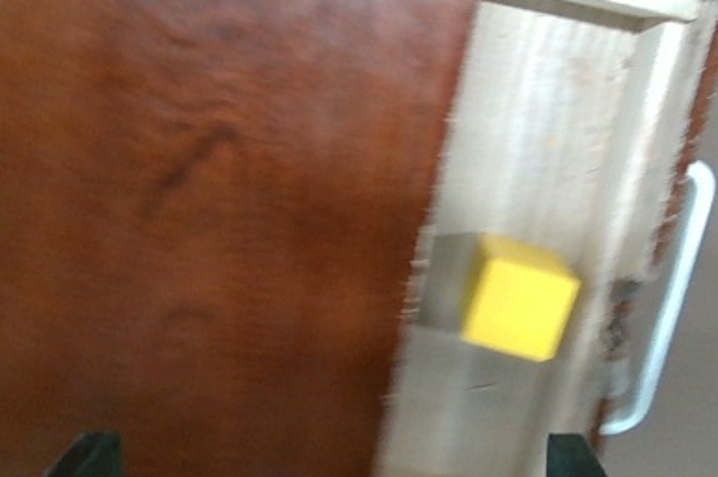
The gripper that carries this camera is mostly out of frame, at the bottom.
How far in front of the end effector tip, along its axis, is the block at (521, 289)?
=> 8.6 inches
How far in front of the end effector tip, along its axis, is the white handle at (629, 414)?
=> 9.9 inches
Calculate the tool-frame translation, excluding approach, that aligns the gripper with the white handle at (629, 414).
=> 6.1 inches to the right / 3.7 inches down
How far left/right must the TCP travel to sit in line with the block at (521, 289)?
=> 3.3 inches to the right
